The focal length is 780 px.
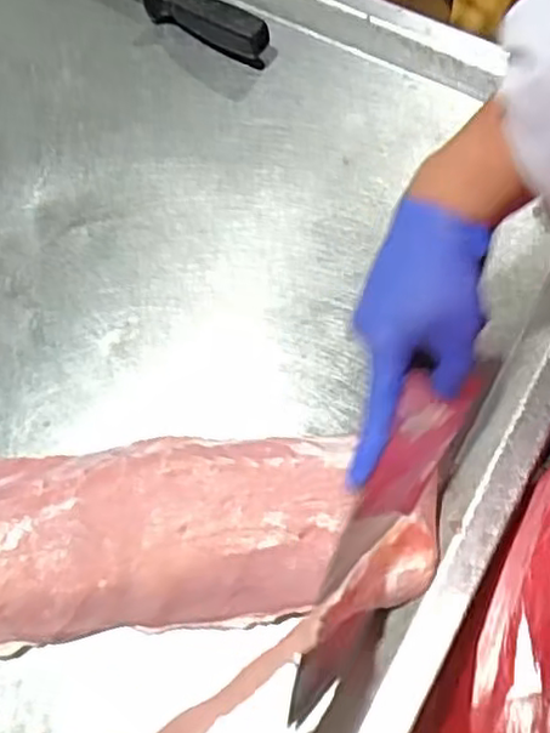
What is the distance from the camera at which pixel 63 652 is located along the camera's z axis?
52.4cm

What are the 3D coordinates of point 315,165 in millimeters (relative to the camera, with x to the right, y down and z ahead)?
(34, -171, 660)

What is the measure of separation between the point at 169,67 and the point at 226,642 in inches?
19.32

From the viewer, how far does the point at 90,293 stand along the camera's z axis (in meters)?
0.633

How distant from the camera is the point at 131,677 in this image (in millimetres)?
515

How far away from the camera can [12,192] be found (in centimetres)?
67.0

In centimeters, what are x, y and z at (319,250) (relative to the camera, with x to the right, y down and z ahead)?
(3.6, -9.4, 62.7)

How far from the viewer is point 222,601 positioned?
50.1 cm

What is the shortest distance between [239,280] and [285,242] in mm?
51

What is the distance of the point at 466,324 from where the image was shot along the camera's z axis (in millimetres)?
445

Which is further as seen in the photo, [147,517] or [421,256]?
[147,517]

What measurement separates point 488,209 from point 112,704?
383 millimetres

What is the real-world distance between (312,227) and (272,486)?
0.234 m

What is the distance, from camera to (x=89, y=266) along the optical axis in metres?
0.644

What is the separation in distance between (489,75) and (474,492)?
37.2 centimetres

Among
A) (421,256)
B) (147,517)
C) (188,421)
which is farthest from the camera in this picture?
(188,421)

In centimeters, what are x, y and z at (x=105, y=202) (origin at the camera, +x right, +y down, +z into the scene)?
(-14.1, -13.8, 66.6)

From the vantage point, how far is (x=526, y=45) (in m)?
0.396

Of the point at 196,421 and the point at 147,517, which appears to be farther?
the point at 196,421

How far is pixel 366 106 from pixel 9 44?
1.089 feet

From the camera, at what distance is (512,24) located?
1.351 ft

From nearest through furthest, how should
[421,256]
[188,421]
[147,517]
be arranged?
[421,256] < [147,517] < [188,421]

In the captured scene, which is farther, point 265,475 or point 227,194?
point 227,194
